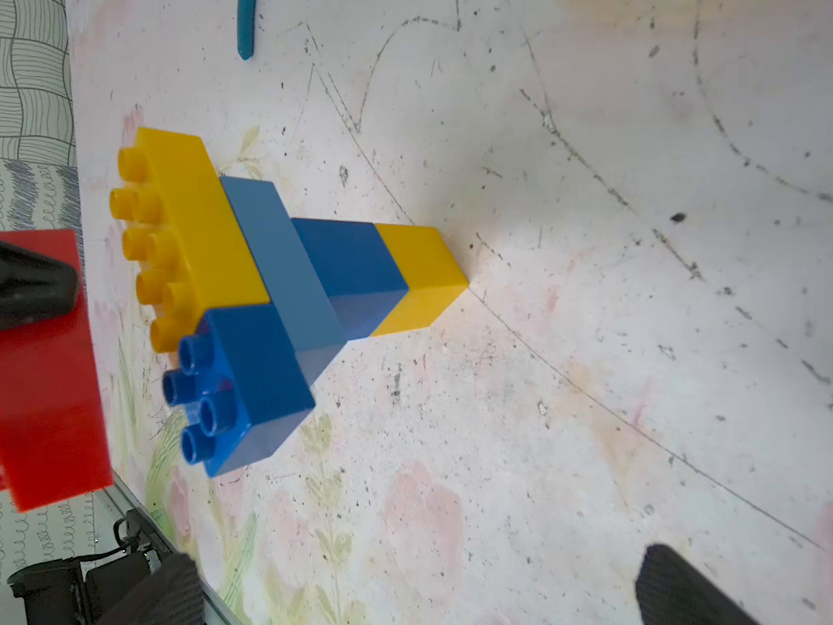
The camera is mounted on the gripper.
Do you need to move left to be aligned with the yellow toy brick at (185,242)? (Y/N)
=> Y
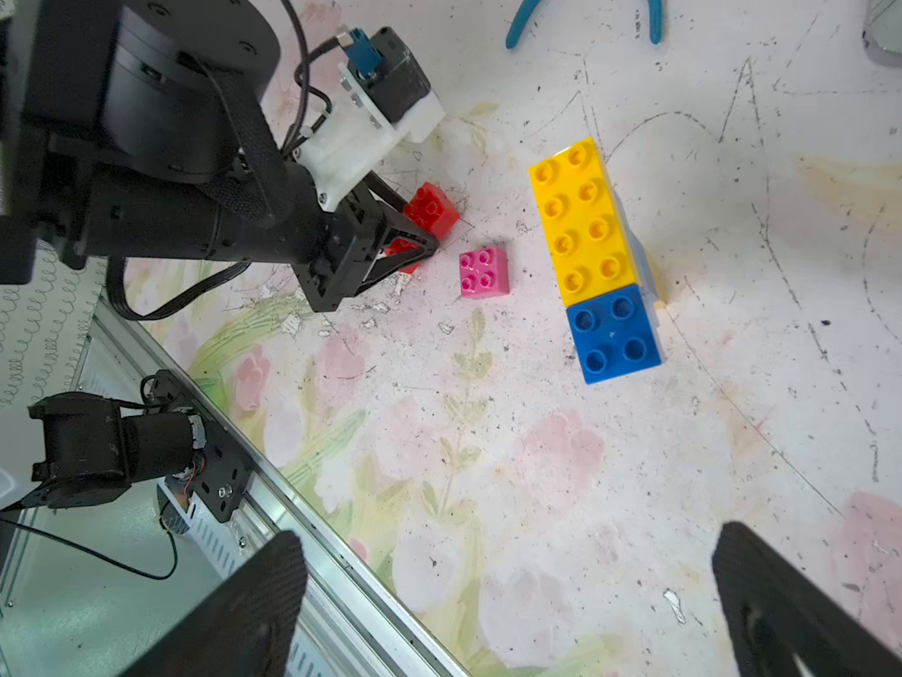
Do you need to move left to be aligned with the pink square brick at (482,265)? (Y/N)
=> Y
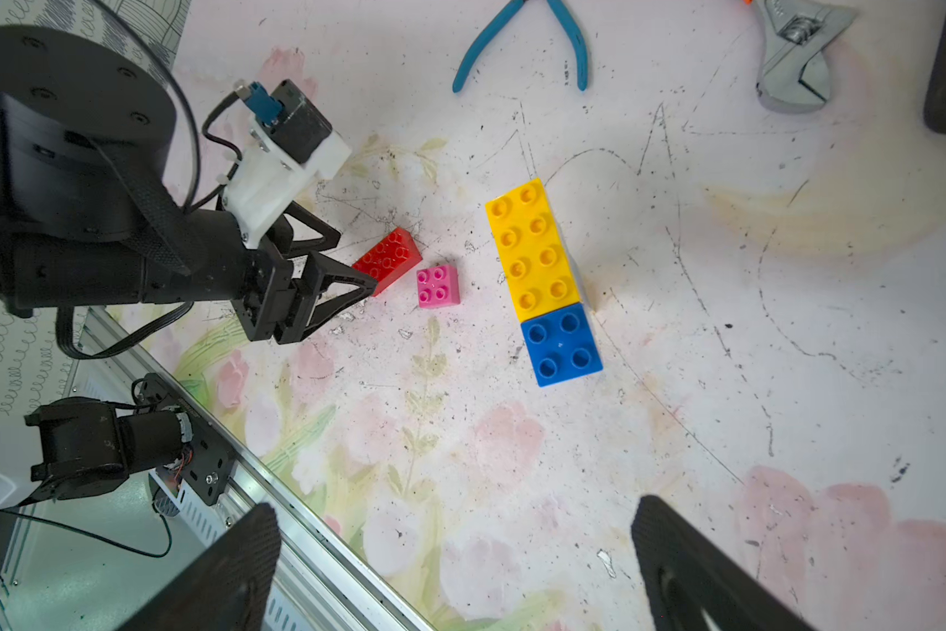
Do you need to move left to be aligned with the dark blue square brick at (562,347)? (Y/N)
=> N
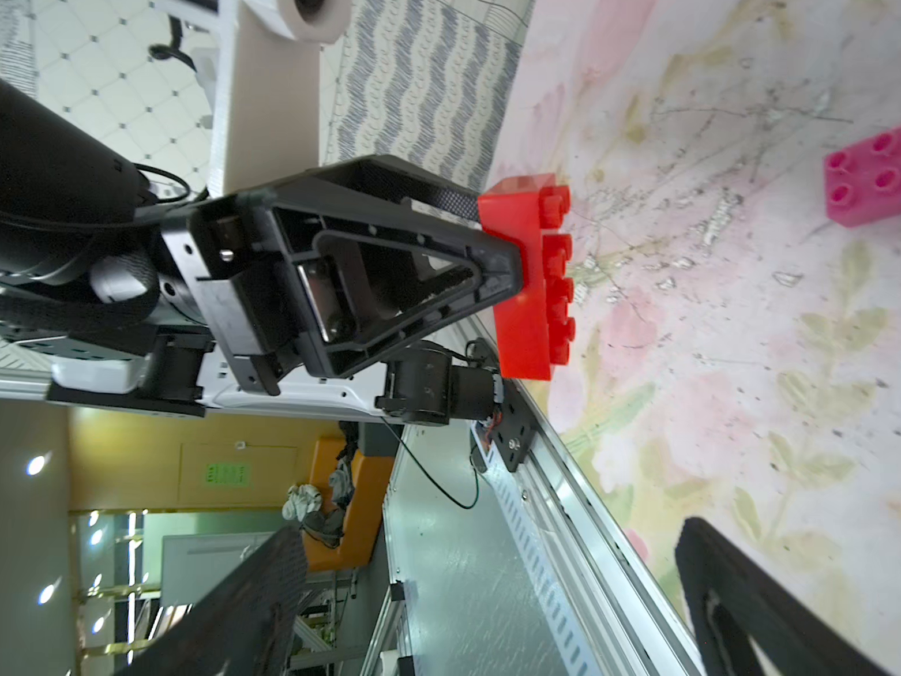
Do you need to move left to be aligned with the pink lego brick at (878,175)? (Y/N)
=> N
